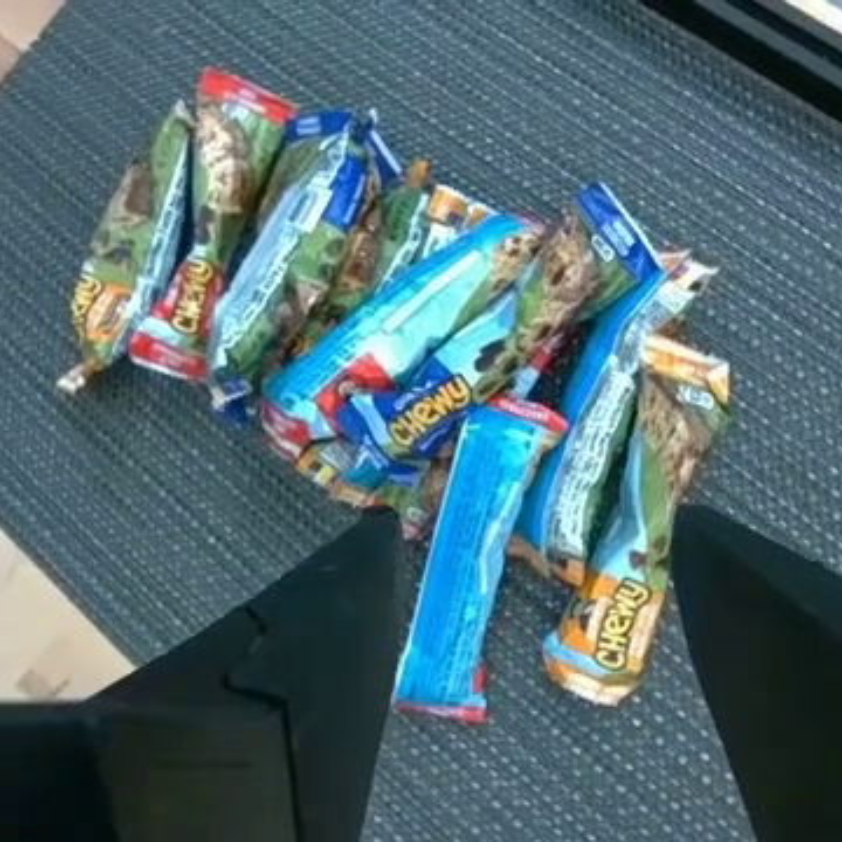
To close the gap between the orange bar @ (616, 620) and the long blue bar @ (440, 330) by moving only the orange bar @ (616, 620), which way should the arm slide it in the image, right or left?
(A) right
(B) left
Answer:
(B)
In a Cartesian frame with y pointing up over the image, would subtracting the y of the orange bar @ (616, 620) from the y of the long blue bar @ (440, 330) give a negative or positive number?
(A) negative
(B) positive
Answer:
(B)
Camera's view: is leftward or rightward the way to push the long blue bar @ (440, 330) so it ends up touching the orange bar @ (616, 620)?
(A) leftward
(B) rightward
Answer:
(B)
